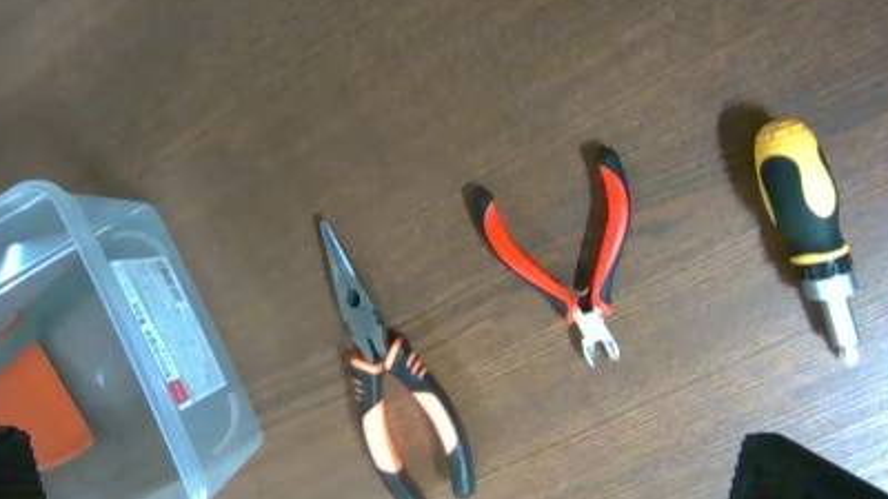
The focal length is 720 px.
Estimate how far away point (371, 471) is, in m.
0.41
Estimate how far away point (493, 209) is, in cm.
37.8
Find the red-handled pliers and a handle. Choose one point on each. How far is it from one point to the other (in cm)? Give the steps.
Red-handled pliers: at (580, 307), depth ≈ 36.8 cm
Handle: at (793, 176), depth ≈ 32.5 cm
Difference across the image ≈ 10.8 cm
Depth difference = 36.8 - 32.5 = 4.3 cm
Distance = √(difference across the image² + depth difference²) = √(10.8² + 4.3²) = 11.6 cm
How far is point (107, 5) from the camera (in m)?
0.45
